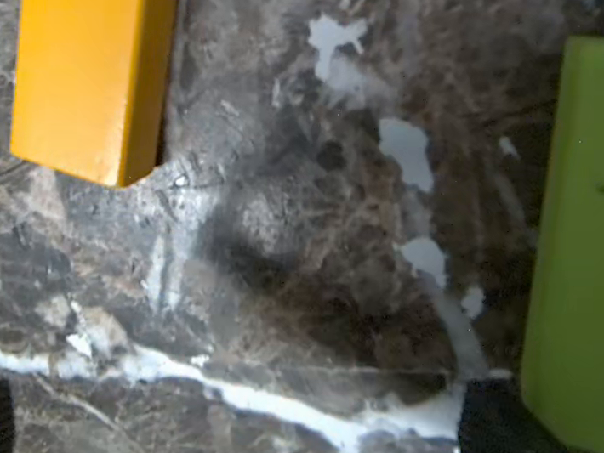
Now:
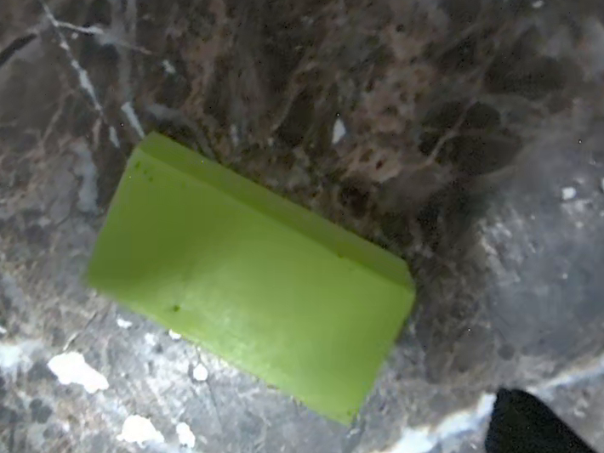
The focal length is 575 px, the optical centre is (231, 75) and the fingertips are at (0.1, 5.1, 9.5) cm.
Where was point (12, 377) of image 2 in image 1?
[329, 102]
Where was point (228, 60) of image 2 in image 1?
out of view
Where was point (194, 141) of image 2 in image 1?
out of view
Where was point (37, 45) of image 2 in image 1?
out of view
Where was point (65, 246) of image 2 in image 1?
[513, 16]
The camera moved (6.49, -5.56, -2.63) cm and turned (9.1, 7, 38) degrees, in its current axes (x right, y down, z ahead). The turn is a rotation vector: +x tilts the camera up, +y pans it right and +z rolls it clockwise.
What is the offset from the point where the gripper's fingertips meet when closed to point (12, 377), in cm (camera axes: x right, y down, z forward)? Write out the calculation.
Match in image 1: (329, 102)
Lens distortion: small
Without the rotation = (329, 102) rotated by (-9.1, -7, -38) degrees = (288, 143)
Shift in x = 288 - 12 = 276 px
Pixels from centre = 288 - 231 = 57 px
Depth = (focal length · move right - pixels from centre · move ahead) / shift = (575 · 6.49 - 57 · (-2.63)) / 276 = (3731.75 - (-149.91)) / 276 = 3881.66 / 276 = 14.1 cm
Right of the camera ≈ -5.4 cm
Down from the camera ≈ 6.9 cm
From the fingertips = (right, down, depth) - fingertips = (-5.4, 6.9, 14.1) - (0.1, 5.1, 9.5) = (-5.5, 1.8, 4.6) cm
Would closing now pinch that exact spot? no
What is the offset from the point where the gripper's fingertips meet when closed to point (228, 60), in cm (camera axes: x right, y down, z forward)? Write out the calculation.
Match in image 1: out of view, so can't triangulate
Estimated depth ≈ 12.2 cm
Right of the camera = (x - centre x) · depth / focal length = (228 - 231) · 12.2 / 575 = -0.1 cm
Down from the camera = (y - centre y) · depth / focal length = (60 - 75) · 12.2 / 575 = -0.3 cm
From the fingertips = (right, down, depth) - fingertips = (-0.1, -0.3, 12.2) - (0.1, 5.1, 9.5) = (-0.2, -5.4, 2.7) cm
Would closing now pinch that exact spot? no
